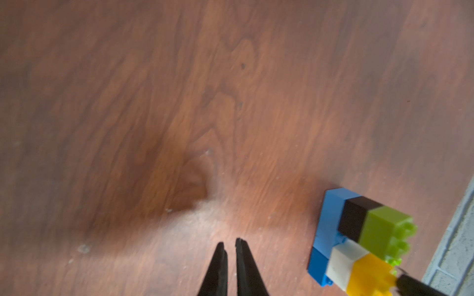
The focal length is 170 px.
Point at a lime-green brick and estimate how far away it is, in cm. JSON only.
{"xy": [389, 226], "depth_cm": 12.7}
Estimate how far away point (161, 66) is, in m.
0.083
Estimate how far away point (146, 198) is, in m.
0.095
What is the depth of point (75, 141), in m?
0.076
